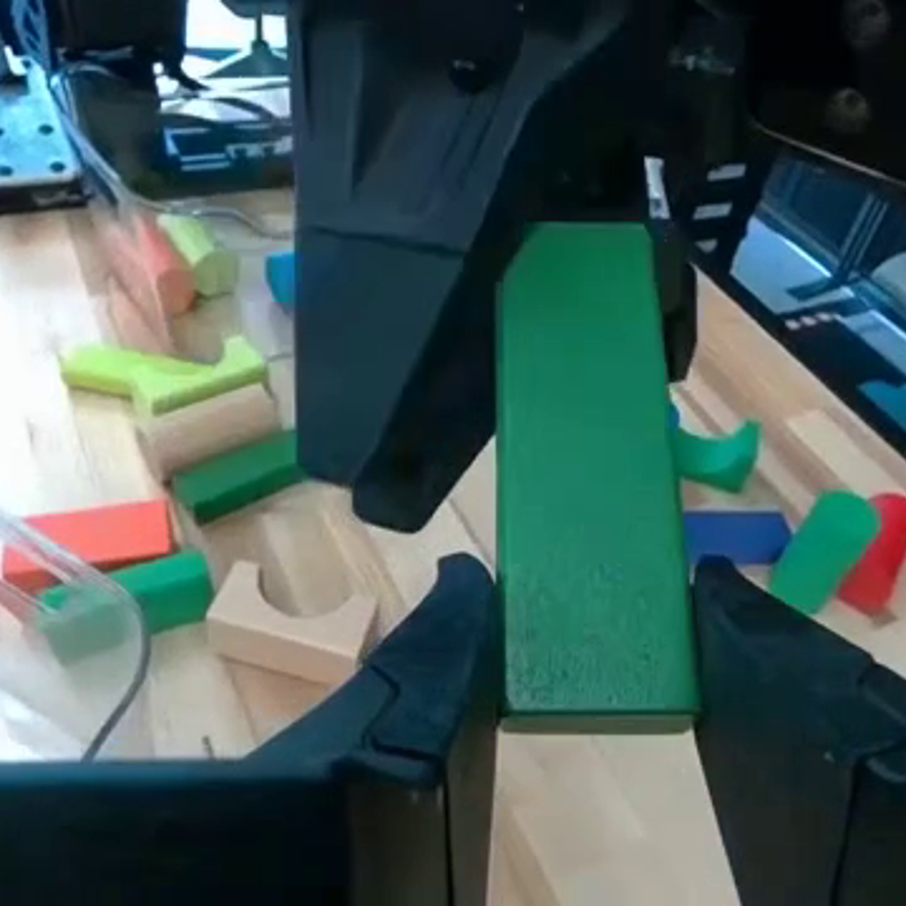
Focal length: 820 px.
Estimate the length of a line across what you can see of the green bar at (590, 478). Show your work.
True size: about 2.3 cm
Edges: (498, 482), (676, 475)
Apparent size = sqrt((676 - 498)^2 + (482 - 475)^2) = 178 px
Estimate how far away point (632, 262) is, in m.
0.123
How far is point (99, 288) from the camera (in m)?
0.481
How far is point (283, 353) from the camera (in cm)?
46.1
